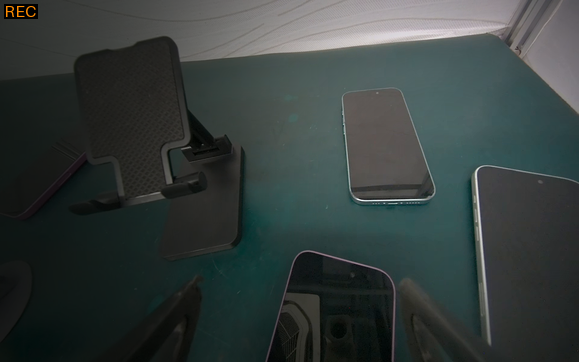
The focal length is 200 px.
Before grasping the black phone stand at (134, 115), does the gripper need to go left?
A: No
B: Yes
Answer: B
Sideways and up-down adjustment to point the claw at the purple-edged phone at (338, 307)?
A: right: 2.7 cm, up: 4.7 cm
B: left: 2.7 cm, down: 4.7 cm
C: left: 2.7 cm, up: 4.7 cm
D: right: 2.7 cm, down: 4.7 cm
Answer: D
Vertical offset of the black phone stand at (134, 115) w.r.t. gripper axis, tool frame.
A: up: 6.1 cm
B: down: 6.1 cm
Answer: A
